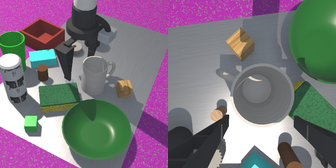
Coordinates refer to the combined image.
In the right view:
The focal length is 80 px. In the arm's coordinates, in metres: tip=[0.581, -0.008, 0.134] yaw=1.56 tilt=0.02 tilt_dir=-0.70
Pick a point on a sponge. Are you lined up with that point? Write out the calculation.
Sponge: at (312, 106)
Going straight down, the gripper lands at: (258, 109)
Error right in the image ≈ 0.094 m
Error up in the image ≈ 0.019 m
Image right, in the arm's axes = (cos(yaw), sin(yaw)) = (cos(1.56), sin(1.56)) = (0.011, 1.000)
Image up, in the arm's axes = (-sin(yaw), cos(yaw)) = (-1.000, 0.011)
Move = error right × image right + error up × image up = 0.094 × (0.011, 1.000) + 0.019 × (-1.000, 0.011) = (-0.018, 0.094) m
Goal = tip + move = (0.581, -0.008) + (-0.018, 0.094) = (0.563, 0.086) m
Distance to move = √((-0.018)² + 0.094²) = 0.096 m
Lined up (within 0.02 m)? 0.096 ≥ 0.02, so no
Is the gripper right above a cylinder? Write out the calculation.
Cylinder: at (218, 113)
Going straight down, the gripper lands at: (258, 109)
Error right in the image ≈ -0.077 m
Error up in the image ≈ 0.000 m
Image right, in the arm's axes = (cos(yaw), sin(yaw)) = (cos(1.56), sin(1.56)) = (0.011, 1.000)
Image up, in the arm's axes = (-sin(yaw), cos(yaw)) = (-1.000, 0.011)
Move = error right × image right + error up × image up = -0.077 × (0.011, 1.000) + 0.000 × (-1.000, 0.011) = (-0.001, -0.077) m
Goal = tip + move = (0.581, -0.008) + (-0.001, -0.077) = (0.580, -0.085) m
Distance to move = √((-0.001)² + (-0.077)²) = 0.077 m
Lined up (within 0.02 m)? 0.077 ≥ 0.02, so no
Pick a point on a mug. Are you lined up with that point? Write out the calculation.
Mug: at (260, 94)
Going straight down, the gripper lands at: (258, 109)
Error right in the image ≈ 0.003 m
Error up in the image ≈ 0.035 m
Image right, in the arm's axes = (cos(yaw), sin(yaw)) = (cos(1.56), sin(1.56)) = (0.011, 1.000)
Image up, in the arm's axes = (-sin(yaw), cos(yaw)) = (-1.000, 0.011)
Move = error right × image right + error up × image up = 0.003 × (0.011, 1.000) + 0.035 × (-1.000, 0.011) = (-0.035, 0.003) m
Goal = tip + move = (0.581, -0.008) + (-0.035, 0.003) = (0.546, -0.005) m
Distance to move = √((-0.035)² + 0.003²) = 0.035 m
Lined up (within 0.02 m)? 0.035 ≥ 0.02, so no
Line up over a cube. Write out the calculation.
Cube: at (241, 44)
Going straight down, the gripper lands at: (258, 109)
Error right in the image ≈ -0.036 m
Error up in the image ≈ 0.124 m
Image right, in the arm's axes = (cos(yaw), sin(yaw)) = (cos(1.56), sin(1.56)) = (0.011, 1.000)
Image up, in the arm's axes = (-sin(yaw), cos(yaw)) = (-1.000, 0.011)
Move = error right × image right + error up × image up = -0.036 × (0.011, 1.000) + 0.124 × (-1.000, 0.011) = (-0.124, -0.035) m
Goal = tip + move = (0.581, -0.008) + (-0.124, -0.035) = (0.457, -0.043) m
Distance to move = √((-0.124)² + (-0.035)²) = 0.129 m
Already lined up (within 0.02 m)? 0.129 ≥ 0.02, so no
